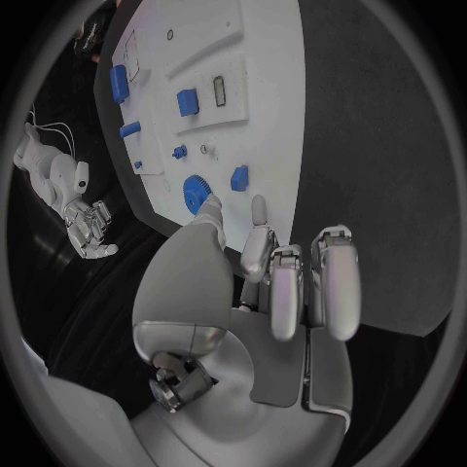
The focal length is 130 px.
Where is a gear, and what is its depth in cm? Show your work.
Pixel: (198, 191)
Edges: (185, 204), (203, 179)
Span in the image = √((203 - 185)² + (204 - 179)²) = 31 px
True span ≈ 4.6 cm
Depth = focal length × true span / span in the image = 130 × 4.6 / 31 = 19.3 cm
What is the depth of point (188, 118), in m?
0.133
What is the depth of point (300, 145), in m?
0.104
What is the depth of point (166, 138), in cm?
17.9
